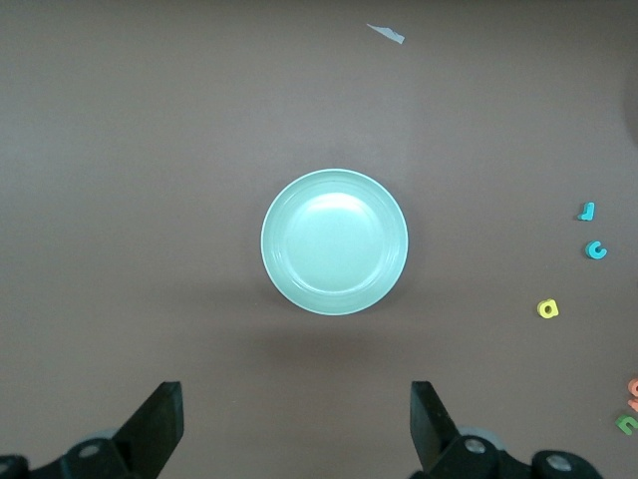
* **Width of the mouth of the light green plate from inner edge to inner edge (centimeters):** 18.5
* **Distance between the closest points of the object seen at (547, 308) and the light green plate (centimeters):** 20.5
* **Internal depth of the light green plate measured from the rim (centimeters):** 1.8
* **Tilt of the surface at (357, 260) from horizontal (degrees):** 2
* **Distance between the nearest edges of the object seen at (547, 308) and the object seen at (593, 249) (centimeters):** 7.7
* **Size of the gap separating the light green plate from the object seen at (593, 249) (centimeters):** 25.4
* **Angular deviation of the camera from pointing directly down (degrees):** 4
